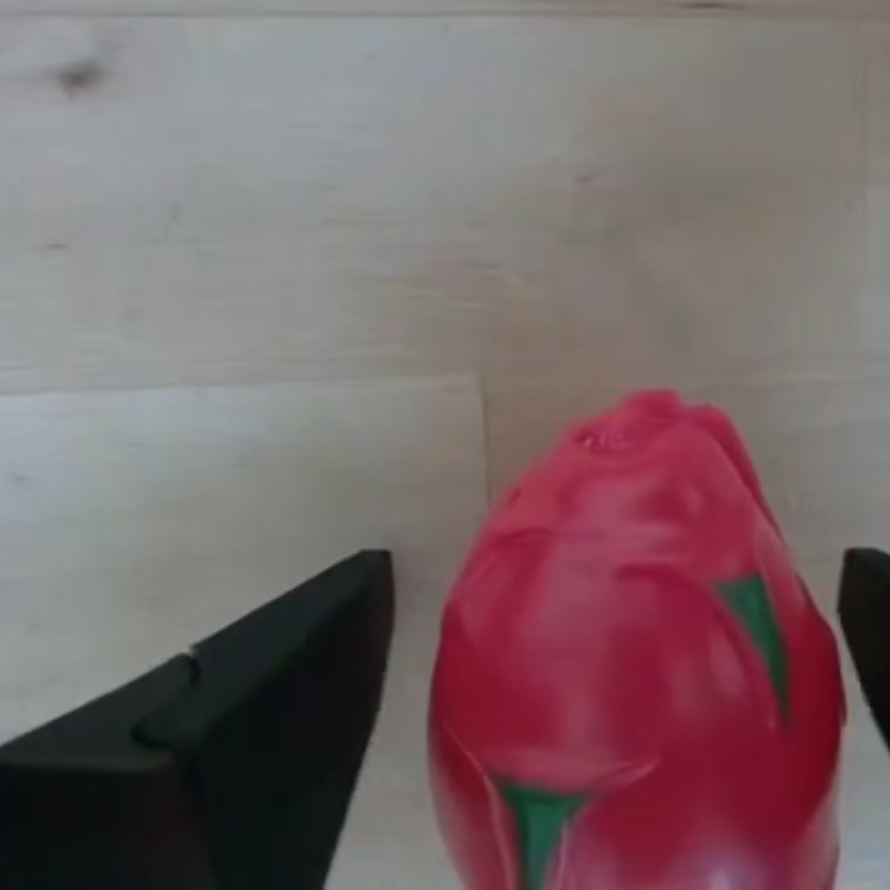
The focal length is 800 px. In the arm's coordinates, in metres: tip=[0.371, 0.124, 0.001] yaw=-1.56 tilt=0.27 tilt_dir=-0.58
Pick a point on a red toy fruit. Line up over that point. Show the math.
Red toy fruit: pixel (639, 705)
Going straight down, the gripper lands at: (624, 591)
Error right in the picture ≈ -0.007 m
Error up in the picture ≈ -0.001 m
Picture right, in the arm's axes = (cos(yaw), sin(yaw)) = (cos(-1.56), sin(-1.56)) = (0.011, -1.000)
Picture up, in the arm's axes = (-sin(yaw), cos(yaw)) = (1.000, 0.011)
Move = error right × picture right + error up × picture up = -0.007 × (0.011, -1.000) + (-0.001) × (1.000, 0.011) = (-0.001, 0.007) m
Goal = tip + move = (0.371, 0.124) + (-0.001, 0.007) = (0.370, 0.131) m
Distance to move = √((-0.001)² + 0.007²) = 0.007 m
Lined up before the move (within 0.02 m)? 0.007 < 0.02, so yes
